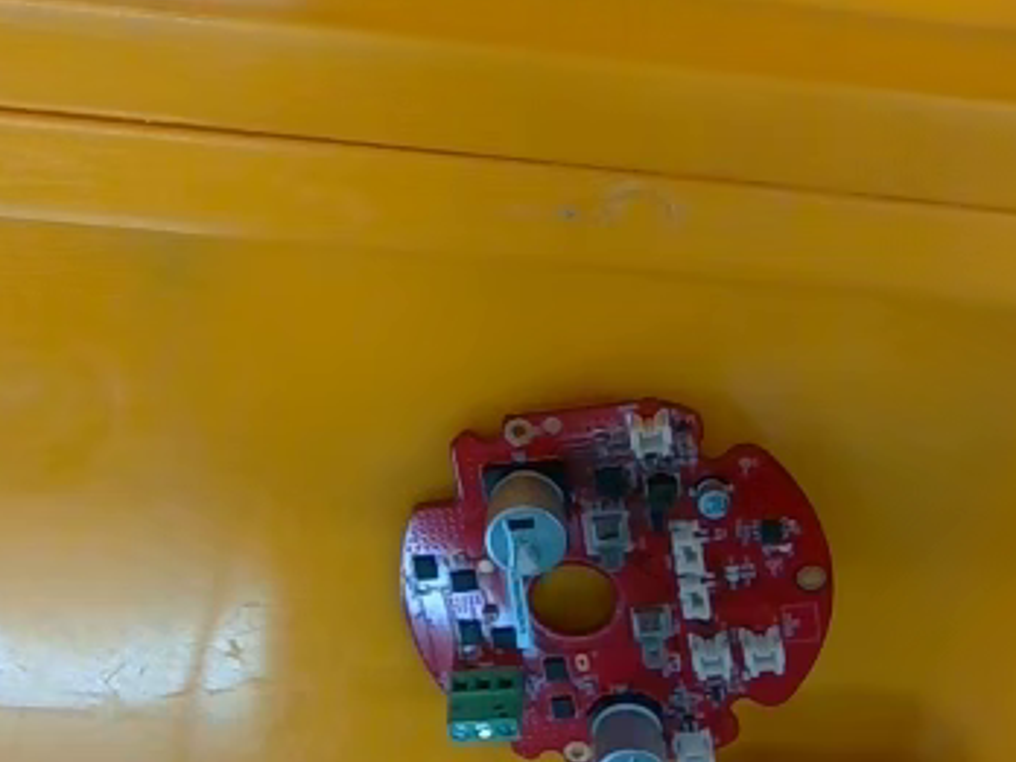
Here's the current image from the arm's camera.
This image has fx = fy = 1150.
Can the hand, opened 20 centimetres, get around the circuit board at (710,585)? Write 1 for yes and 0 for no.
1
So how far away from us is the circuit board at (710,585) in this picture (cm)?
Roughly 24.2 centimetres.
